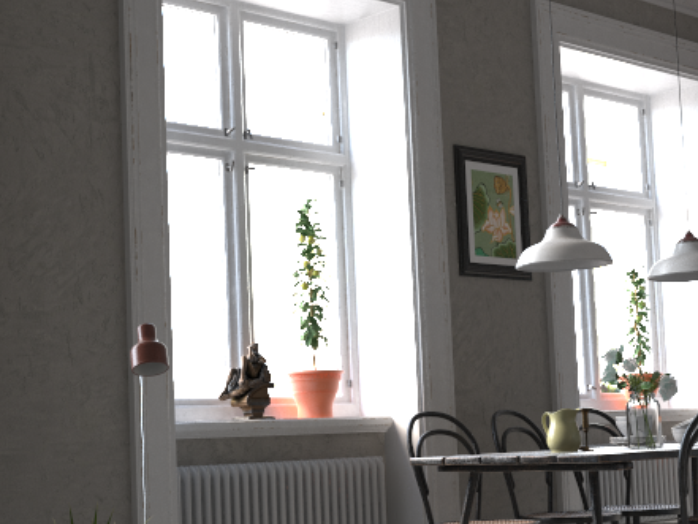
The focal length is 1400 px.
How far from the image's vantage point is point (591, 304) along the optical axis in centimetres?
782

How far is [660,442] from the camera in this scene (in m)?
5.51

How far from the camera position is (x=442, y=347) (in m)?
6.33

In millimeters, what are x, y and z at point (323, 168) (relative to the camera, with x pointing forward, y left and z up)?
(6544, 120, 434)

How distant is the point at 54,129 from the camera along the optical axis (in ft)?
16.6

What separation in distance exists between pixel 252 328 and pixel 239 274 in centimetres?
25

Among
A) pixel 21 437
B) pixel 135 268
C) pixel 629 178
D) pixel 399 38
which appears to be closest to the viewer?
pixel 21 437

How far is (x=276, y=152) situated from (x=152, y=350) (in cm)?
290

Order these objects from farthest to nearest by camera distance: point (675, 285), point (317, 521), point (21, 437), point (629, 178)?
point (629, 178), point (675, 285), point (317, 521), point (21, 437)

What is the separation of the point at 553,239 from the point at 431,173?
1.08 meters

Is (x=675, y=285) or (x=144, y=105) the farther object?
(x=675, y=285)

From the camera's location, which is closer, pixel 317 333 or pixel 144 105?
pixel 144 105

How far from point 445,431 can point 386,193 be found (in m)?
1.14

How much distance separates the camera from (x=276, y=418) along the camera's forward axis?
6.12m

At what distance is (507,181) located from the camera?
6830 mm

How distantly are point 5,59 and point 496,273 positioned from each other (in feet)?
8.81

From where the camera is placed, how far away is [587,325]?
7.80 m

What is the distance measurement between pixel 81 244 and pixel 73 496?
911 mm

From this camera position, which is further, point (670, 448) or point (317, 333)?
point (317, 333)

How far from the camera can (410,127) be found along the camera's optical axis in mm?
6371

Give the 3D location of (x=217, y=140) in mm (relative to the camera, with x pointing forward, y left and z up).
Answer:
(6080, 571, 528)

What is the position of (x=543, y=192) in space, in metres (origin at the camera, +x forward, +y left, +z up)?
(7.00, -0.96, 0.34)

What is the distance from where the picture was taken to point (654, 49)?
7.82 meters
